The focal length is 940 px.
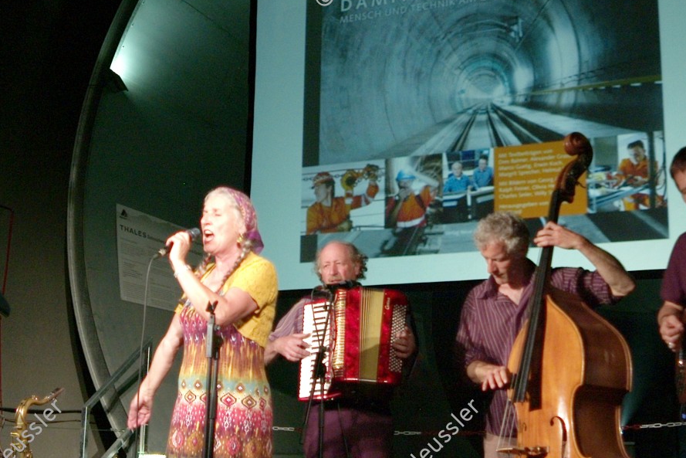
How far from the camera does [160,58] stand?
741 cm

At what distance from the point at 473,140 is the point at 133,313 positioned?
9.87 feet

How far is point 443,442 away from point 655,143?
10.8 ft

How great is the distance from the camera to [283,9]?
6.32 metres

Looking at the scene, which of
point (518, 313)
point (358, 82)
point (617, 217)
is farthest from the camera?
point (358, 82)

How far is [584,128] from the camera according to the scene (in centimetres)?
533

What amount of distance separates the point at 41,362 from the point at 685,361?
472cm

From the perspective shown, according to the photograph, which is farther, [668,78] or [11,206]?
[11,206]

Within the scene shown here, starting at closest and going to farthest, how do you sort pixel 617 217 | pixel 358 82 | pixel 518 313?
pixel 518 313
pixel 617 217
pixel 358 82

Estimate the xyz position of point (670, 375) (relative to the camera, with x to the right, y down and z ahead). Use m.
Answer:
(3.12, 1.39, 8.81)

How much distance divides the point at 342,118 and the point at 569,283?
2.43 metres

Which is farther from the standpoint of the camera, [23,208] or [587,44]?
[23,208]

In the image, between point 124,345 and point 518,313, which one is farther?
point 124,345

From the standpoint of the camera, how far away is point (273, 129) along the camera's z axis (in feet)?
20.2

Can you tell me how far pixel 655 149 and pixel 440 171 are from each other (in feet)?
4.21

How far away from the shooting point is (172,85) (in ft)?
24.9

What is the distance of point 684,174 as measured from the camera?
3.13 metres

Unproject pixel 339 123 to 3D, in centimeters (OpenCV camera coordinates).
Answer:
(-2, -68, 602)

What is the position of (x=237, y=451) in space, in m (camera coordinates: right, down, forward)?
(-0.38, 0.80, 3.44)

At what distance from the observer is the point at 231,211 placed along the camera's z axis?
11.9 feet

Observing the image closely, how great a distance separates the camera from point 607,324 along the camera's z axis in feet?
11.1

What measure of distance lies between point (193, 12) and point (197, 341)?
455 cm

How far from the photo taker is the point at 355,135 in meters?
5.98
